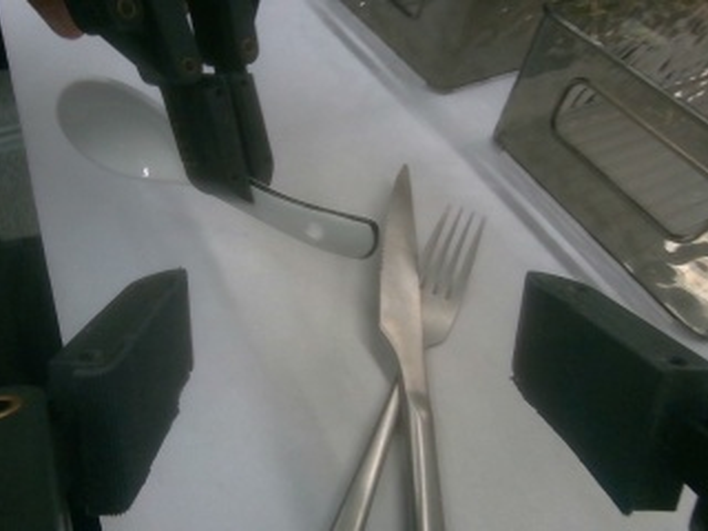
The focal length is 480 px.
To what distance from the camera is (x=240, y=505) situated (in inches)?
6.24

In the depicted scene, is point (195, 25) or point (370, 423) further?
point (370, 423)

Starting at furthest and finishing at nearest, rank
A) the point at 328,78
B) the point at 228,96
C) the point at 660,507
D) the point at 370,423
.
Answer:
the point at 328,78 > the point at 370,423 > the point at 228,96 > the point at 660,507

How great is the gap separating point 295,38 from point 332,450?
0.911 ft

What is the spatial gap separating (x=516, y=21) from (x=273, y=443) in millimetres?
274

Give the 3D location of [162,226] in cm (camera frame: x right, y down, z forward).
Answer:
(-9.2, -1.9, 22.3)

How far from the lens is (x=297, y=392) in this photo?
0.184 meters

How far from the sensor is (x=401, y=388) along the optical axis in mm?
185

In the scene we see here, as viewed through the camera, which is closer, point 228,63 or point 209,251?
point 228,63

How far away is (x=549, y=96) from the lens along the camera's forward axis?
242 millimetres

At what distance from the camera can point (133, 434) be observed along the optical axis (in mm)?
69

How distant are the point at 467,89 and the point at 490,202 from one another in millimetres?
99

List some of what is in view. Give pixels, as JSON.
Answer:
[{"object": "white spoon", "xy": [171, 167]}]

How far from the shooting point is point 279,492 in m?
0.163

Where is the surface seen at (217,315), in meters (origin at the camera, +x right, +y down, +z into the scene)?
(-0.058, 0.021, 0.199)

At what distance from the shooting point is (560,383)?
0.091 meters

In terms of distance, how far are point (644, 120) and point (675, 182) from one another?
0.028m

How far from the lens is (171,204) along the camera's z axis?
9.15 inches
